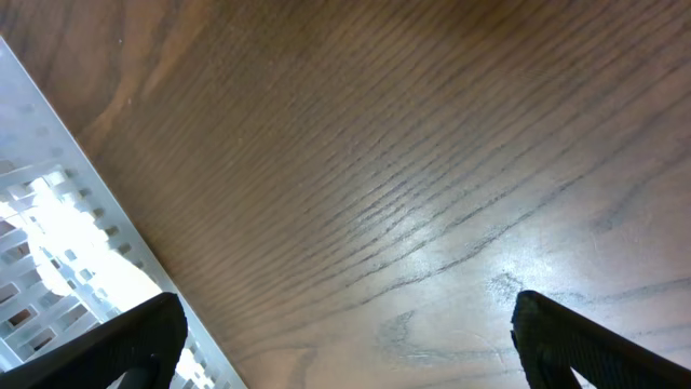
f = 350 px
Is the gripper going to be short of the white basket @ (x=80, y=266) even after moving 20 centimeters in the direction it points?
No.

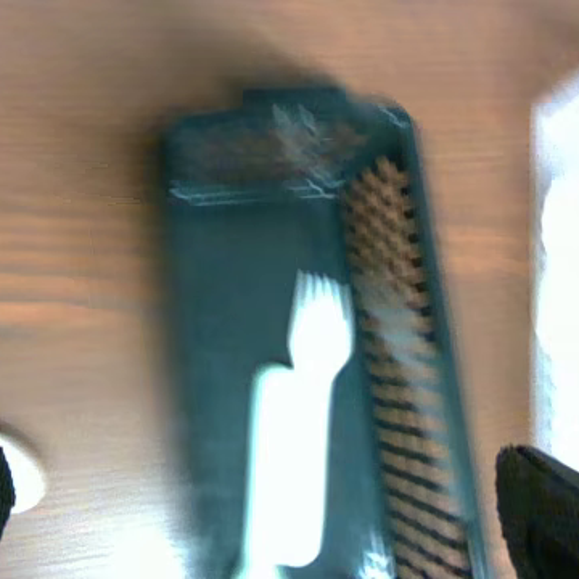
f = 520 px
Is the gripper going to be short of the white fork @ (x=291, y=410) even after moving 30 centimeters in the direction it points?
No.

